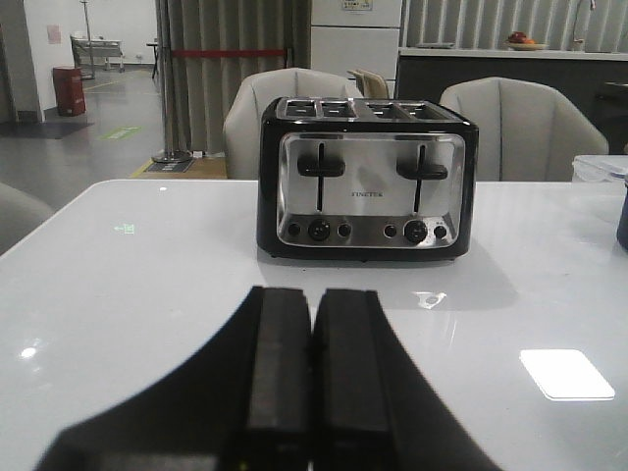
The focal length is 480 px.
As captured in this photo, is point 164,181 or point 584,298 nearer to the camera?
point 584,298

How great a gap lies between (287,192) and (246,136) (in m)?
0.920

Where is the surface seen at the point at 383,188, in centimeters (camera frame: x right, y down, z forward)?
(8.0, -2.9, 56.5)

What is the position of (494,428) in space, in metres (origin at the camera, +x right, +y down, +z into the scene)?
(0.130, 0.156, 0.352)

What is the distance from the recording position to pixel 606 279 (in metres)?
0.579

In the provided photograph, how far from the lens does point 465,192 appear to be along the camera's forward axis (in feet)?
1.863

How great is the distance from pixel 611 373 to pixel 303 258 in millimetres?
331

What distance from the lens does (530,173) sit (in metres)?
1.448

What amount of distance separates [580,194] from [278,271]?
628mm

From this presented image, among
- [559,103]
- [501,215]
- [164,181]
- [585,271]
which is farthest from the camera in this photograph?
[559,103]

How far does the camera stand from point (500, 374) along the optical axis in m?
0.408

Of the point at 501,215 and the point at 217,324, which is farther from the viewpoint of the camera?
the point at 501,215

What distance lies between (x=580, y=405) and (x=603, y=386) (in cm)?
4.0

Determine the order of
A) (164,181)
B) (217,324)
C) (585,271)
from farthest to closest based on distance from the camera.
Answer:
(164,181), (585,271), (217,324)

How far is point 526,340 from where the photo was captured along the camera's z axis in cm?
45.6

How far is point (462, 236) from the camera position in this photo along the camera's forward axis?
1.922ft

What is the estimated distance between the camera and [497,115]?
1.467 m

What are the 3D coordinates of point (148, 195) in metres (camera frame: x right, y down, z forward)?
(-0.285, -0.031, 0.829)

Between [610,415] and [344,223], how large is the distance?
0.316 m

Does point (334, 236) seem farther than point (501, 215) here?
No

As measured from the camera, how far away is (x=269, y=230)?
0.579 meters

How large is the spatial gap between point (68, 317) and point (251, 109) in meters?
1.125

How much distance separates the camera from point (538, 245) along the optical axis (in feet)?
2.204
